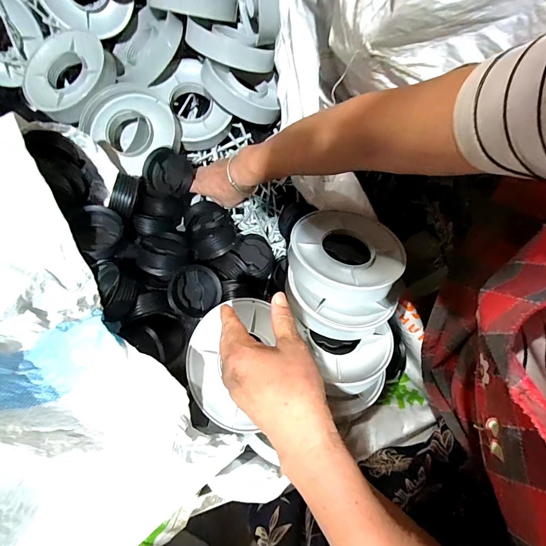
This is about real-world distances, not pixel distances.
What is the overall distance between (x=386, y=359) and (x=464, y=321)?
10.7 centimetres

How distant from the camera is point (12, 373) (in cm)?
33.6

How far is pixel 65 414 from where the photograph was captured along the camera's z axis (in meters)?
0.325

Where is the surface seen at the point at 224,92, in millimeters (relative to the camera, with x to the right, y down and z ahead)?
(-79, -296, 527)

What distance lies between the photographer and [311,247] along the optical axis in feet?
1.413

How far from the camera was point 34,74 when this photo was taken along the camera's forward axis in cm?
56.3

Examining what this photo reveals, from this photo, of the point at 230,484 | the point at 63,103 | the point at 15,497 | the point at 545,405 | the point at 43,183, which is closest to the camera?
the point at 545,405

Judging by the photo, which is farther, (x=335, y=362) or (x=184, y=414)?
(x=335, y=362)

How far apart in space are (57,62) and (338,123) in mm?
566

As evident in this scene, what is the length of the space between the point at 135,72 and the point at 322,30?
0.358 metres

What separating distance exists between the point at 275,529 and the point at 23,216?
486mm

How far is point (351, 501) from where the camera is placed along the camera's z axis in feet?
0.699

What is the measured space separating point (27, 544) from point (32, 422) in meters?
0.120

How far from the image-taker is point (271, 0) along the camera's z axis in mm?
490

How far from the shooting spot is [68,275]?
41.8cm

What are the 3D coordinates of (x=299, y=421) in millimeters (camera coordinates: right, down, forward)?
(18, 104, 225)

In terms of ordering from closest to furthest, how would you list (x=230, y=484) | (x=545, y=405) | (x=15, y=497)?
(x=545, y=405), (x=15, y=497), (x=230, y=484)

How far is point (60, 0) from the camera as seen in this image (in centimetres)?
55.2

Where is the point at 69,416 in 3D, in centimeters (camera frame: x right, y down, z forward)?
(-20.5, 14.4, 32.4)

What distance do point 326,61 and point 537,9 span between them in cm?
34.1

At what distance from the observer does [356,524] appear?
8.32 inches

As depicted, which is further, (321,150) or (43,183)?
(43,183)

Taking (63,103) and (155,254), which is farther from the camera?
(63,103)
